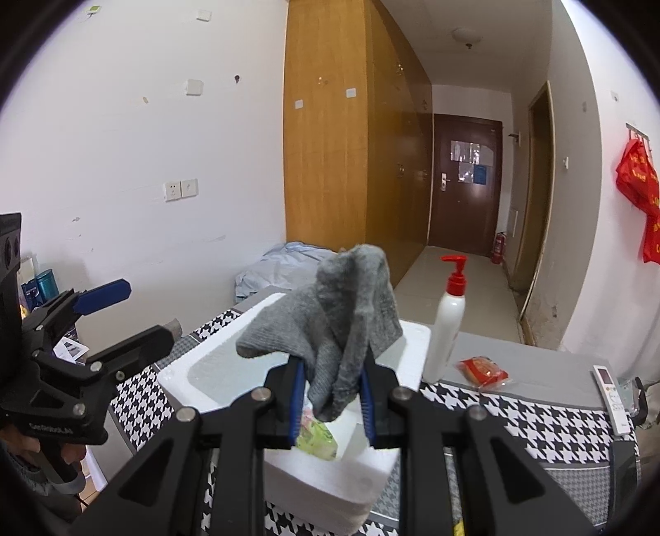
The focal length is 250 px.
Given the surface at (x=333, y=210) and the surface at (x=150, y=130), the farther one from the lens is the surface at (x=333, y=210).
The vector from the surface at (x=333, y=210) to the surface at (x=295, y=222) has a length of 1 foot.
The photo places the surface at (x=271, y=179) at a depth of 5 feet.
The camera is separated from the surface at (x=302, y=93) by 4 feet.
From the viewpoint of this photo, the surface at (x=295, y=222) is 5 feet away.
A string stretched from the surface at (x=302, y=93) to the surface at (x=271, y=179) would measure 2 feet.
